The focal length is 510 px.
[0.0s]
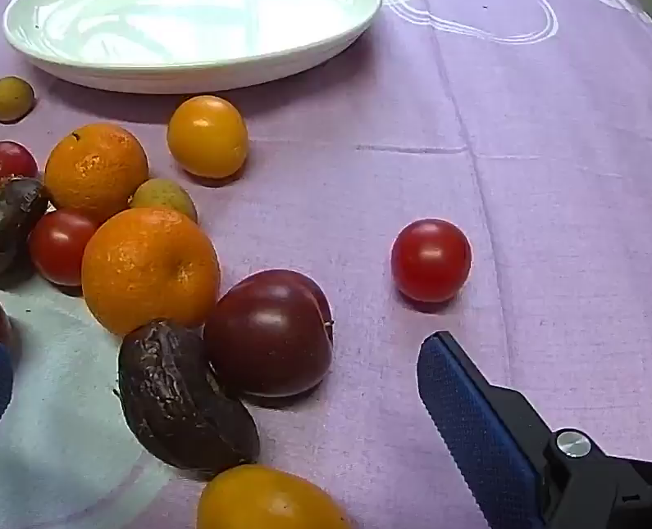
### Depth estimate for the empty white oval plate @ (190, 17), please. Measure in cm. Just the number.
31.2

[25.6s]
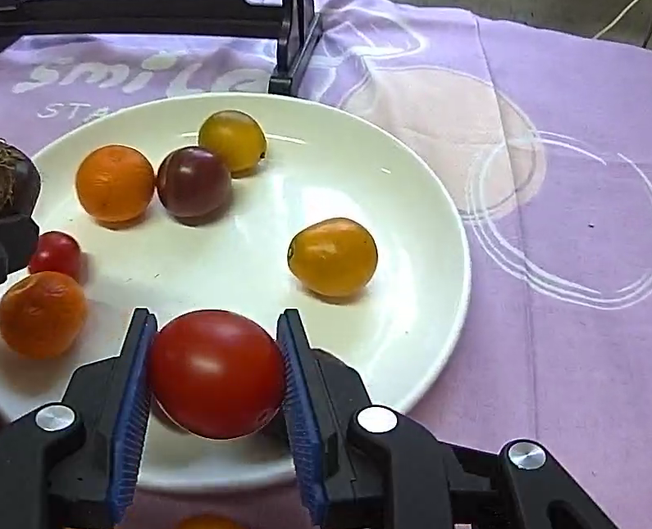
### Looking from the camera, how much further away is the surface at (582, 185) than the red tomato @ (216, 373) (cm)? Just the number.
20.7

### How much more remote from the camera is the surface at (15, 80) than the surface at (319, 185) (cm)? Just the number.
8.5

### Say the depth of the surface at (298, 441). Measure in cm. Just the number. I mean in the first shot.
15.0

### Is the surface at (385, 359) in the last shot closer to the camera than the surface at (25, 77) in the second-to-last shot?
Yes.

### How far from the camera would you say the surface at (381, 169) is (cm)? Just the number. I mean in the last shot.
29.0

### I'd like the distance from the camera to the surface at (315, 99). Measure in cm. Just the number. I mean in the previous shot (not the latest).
26.5

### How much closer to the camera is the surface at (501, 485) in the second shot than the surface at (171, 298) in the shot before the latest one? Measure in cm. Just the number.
7.0

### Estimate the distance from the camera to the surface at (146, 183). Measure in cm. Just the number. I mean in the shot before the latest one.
18.3

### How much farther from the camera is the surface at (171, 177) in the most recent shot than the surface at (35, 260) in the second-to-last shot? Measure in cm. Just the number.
9.5

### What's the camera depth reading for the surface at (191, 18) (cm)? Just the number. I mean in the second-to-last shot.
31.0

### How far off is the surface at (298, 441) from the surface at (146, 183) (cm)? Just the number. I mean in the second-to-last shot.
11.0

